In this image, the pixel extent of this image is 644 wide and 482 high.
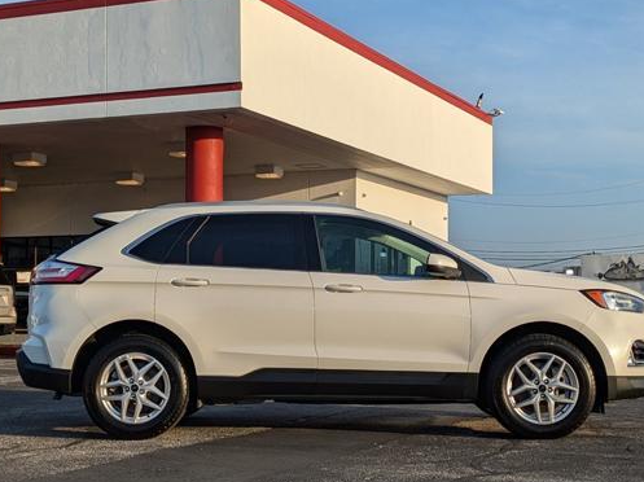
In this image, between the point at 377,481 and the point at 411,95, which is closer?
the point at 377,481

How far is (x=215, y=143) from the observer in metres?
20.0

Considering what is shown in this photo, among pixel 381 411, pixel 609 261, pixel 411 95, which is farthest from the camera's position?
pixel 609 261

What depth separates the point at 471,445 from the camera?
712 centimetres

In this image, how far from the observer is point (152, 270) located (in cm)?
742

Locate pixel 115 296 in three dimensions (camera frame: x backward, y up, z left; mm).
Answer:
(-7346, -432, 1616)

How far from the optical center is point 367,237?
7.60m

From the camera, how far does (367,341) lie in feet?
23.6

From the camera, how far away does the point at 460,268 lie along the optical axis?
7332 millimetres

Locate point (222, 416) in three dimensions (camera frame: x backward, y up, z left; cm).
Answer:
(-879, -165, 94)

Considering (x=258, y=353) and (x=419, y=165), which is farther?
(x=419, y=165)

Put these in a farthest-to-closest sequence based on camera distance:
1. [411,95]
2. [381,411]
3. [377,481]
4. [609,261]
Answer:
[609,261]
[411,95]
[381,411]
[377,481]

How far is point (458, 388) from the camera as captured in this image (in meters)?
7.18

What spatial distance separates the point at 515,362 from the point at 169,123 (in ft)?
44.9

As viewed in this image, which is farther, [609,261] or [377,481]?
[609,261]

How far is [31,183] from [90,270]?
2396 cm

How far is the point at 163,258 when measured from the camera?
7.51 m

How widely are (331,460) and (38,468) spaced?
197 centimetres

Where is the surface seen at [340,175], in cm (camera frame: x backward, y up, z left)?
(-2594, 180, -50)

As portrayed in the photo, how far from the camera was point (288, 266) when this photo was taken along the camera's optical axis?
24.3 feet

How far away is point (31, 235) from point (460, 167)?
1389 centimetres

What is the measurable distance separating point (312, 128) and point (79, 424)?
1262cm

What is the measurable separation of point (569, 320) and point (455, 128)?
20.9 meters
